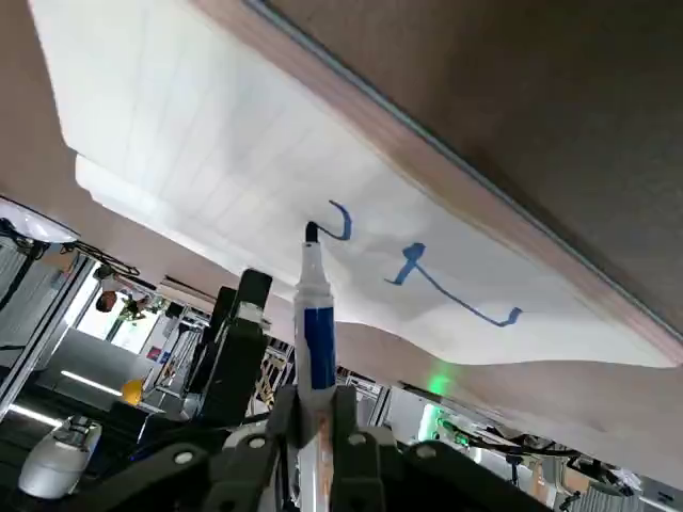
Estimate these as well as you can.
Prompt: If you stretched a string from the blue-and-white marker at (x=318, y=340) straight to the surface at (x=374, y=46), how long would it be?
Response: 9.3 centimeters.

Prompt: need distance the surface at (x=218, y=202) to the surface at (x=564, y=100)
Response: 13.5 centimeters.

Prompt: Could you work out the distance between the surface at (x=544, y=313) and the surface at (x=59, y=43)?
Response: 16.2 centimeters.

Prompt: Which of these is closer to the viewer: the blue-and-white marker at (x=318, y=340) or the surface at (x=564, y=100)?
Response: The surface at (x=564, y=100).

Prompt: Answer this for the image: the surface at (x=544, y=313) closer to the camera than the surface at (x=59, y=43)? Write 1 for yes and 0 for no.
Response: 0

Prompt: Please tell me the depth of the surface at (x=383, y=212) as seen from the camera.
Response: 12.0 centimeters.

